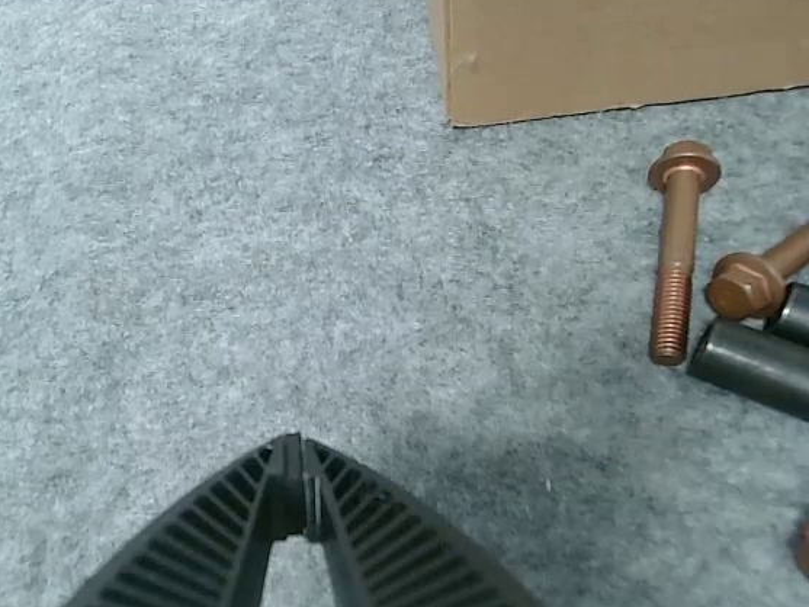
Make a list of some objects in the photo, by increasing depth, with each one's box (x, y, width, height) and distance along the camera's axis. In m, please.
- black cylinder: [688, 319, 121, 102], 0.172 m
- black cylinder: [765, 283, 44, 63], 0.177 m
- brown metal bolt: [706, 224, 103, 95], 0.183 m
- brown metal bolt: [648, 141, 74, 225], 0.209 m

